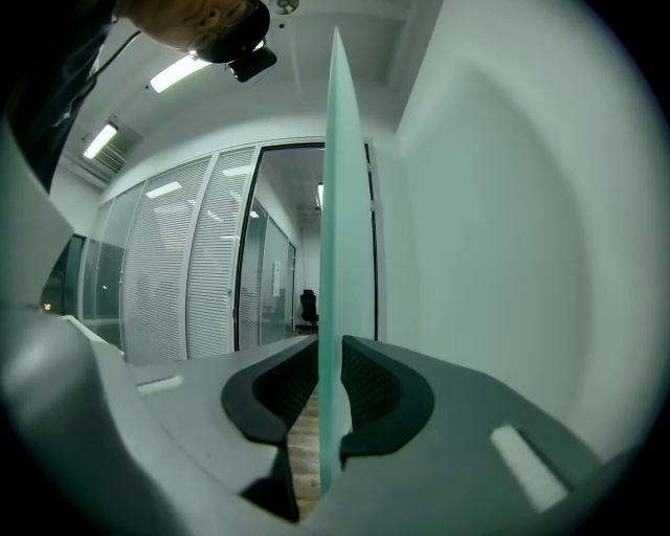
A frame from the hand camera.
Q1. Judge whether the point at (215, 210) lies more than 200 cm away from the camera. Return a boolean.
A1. False

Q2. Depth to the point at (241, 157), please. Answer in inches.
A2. 38.5 in

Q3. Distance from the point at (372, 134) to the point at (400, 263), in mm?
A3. 1000 mm

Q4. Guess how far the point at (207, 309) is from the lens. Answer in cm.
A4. 80.5 cm

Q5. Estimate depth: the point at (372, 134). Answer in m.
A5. 0.994 m

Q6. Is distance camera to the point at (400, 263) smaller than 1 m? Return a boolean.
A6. True

